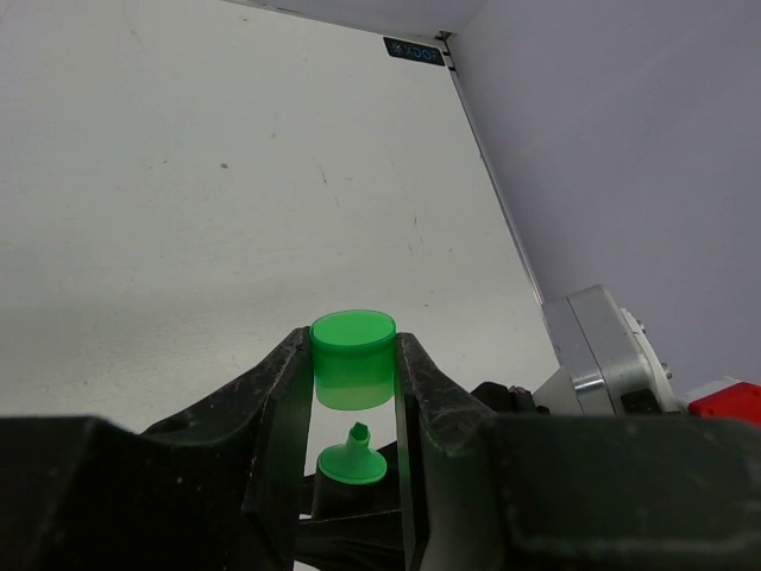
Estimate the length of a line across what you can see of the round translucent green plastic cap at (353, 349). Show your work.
Real span ≈ 3.1 cm
Endpoints: (353, 311), (353, 409)
Span in pixels = 409 - 311 = 98 px
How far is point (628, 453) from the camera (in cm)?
3.3
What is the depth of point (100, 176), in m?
0.408
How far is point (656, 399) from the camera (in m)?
0.137
